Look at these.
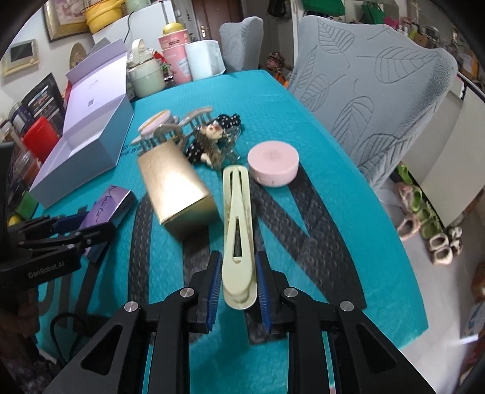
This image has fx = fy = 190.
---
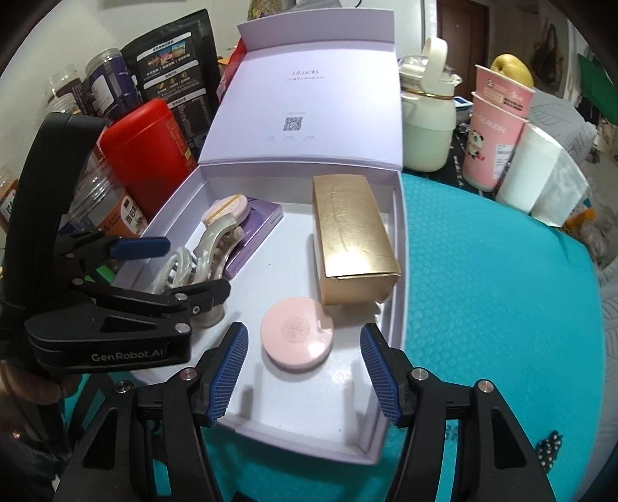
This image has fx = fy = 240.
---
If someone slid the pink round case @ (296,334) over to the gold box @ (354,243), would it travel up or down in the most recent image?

Up

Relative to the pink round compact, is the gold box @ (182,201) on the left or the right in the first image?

Left

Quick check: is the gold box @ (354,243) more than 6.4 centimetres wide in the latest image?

No

